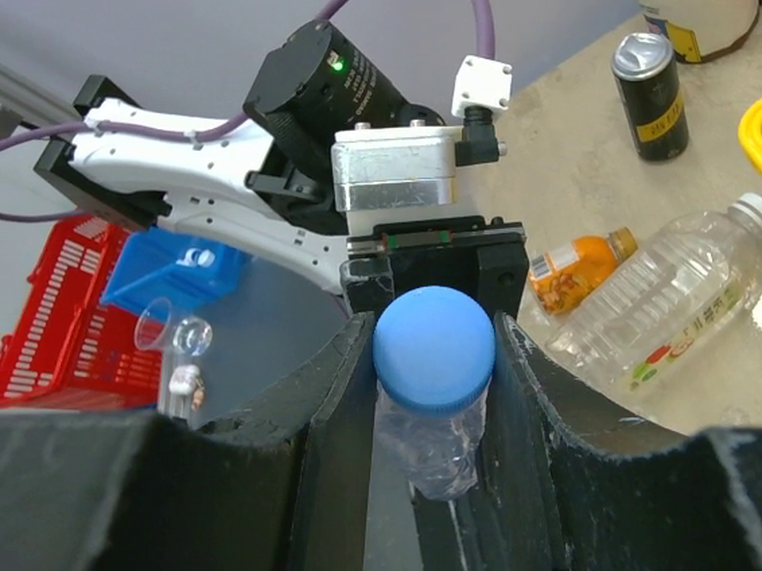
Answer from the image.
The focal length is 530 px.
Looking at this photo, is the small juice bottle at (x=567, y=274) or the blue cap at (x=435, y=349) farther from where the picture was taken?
small juice bottle
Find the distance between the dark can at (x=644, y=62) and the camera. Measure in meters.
0.484
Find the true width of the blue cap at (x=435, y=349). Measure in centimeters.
2.5
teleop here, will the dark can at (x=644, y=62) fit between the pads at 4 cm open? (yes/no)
no
